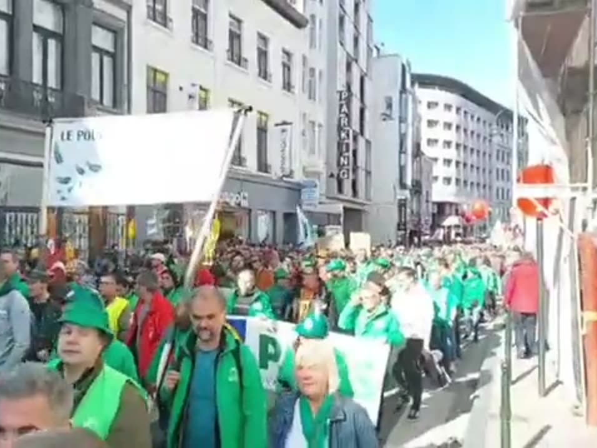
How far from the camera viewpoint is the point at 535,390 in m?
13.0

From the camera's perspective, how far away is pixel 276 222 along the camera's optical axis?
122 feet

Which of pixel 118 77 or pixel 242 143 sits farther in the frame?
pixel 242 143

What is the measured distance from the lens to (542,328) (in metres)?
12.9

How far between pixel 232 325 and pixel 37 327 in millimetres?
1818

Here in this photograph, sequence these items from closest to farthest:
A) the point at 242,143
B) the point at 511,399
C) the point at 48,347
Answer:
the point at 48,347 < the point at 511,399 < the point at 242,143

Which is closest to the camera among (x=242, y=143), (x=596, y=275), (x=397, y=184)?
(x=596, y=275)

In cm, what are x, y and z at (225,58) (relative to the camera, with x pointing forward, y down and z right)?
(3264, -561, -248)

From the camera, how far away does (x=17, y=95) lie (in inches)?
805

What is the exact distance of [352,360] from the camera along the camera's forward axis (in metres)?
8.55

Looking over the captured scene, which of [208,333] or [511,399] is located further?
[511,399]

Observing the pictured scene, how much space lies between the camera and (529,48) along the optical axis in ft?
43.6

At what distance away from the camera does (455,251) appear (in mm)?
25468

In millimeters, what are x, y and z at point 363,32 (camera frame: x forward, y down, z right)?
(58801, -11682, 3961)

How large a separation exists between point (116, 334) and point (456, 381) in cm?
655

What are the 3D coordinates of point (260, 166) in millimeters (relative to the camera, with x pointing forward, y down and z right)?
(35476, -2133, -1407)

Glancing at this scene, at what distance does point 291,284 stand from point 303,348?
747 cm

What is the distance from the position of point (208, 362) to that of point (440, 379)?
8343mm

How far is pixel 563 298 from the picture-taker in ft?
42.3

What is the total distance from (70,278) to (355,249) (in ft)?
60.6

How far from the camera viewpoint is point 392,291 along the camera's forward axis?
11.7 metres

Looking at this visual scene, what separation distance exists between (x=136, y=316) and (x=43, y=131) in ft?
45.5

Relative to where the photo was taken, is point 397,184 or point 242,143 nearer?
point 242,143
